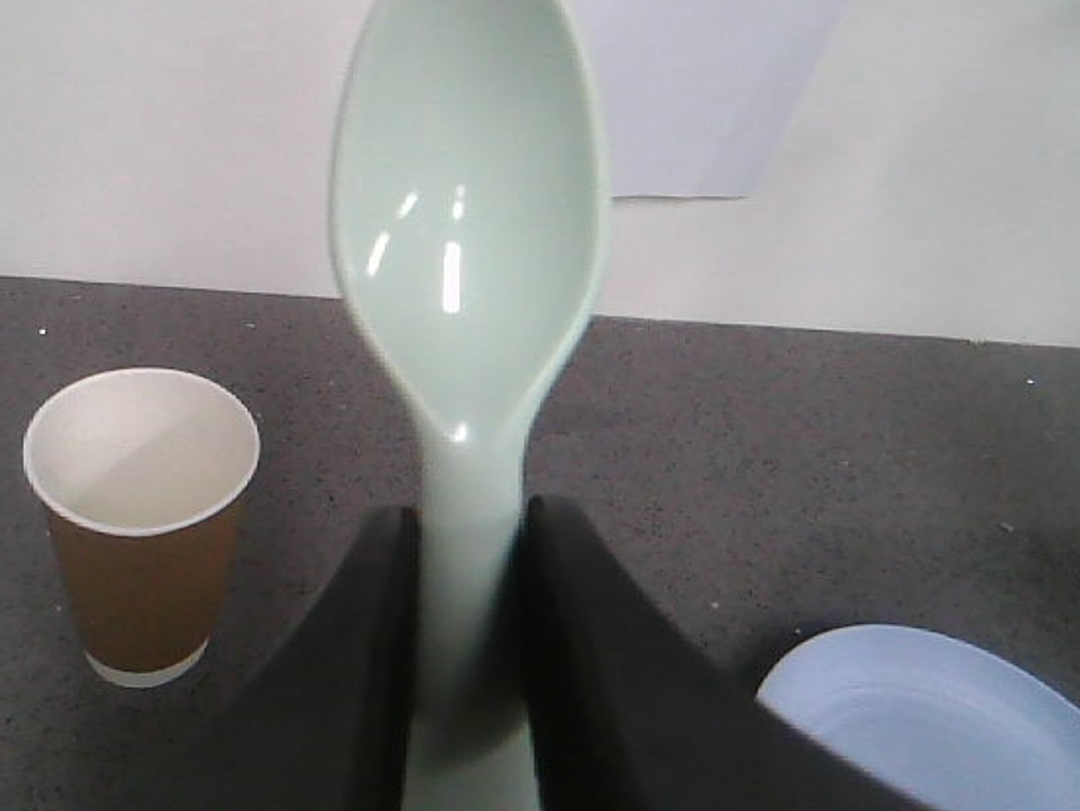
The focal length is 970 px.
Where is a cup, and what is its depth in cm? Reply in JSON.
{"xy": [140, 454], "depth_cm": 43.4}
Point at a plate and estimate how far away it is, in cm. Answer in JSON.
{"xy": [925, 709], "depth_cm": 50.5}
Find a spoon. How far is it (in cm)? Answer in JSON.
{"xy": [472, 187], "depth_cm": 13.0}
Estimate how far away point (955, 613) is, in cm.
57.2
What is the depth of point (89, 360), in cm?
60.1
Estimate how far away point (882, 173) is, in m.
0.686
